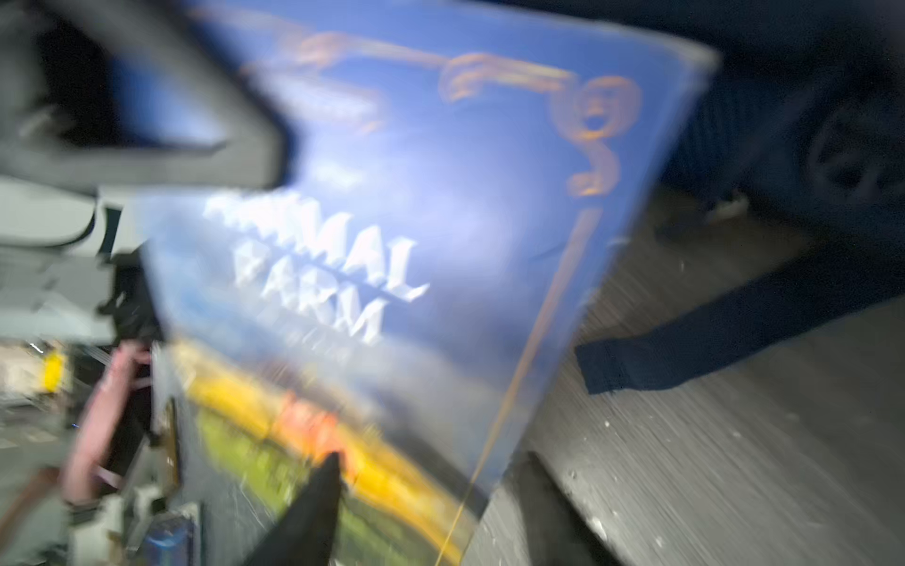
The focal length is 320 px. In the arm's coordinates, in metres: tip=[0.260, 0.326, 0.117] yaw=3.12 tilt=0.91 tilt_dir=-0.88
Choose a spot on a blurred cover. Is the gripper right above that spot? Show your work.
Blurred cover: at (391, 220)
Spot straight below the gripper: (559, 408)
Error right in the image ≈ 0.014 m (measured parallel to the ground, though from here the point appears left of the landing spot)
Error up in the image ≈ 0.059 m
Image right, in the arm's axes = (cos(yaw), sin(yaw)) = (cos(3.12), sin(3.12)) = (-1.000, 0.022)
Image up, in the arm's axes = (-sin(yaw), cos(yaw)) = (-0.022, -1.000)
Move = error right * image right + error up * image up = 0.014 * (-1.000, 0.022) + 0.059 * (-0.022, -1.000) = (-0.015, -0.059) m
Goal = tip + move = (0.260, 0.326) + (-0.015, -0.059) = (0.245, 0.267) m
Distance to move = sqrt((-0.015)^2 + (-0.059)^2) = 0.061 m
Lined up (within 0.02 m)? 0.061 >= 0.02, so no
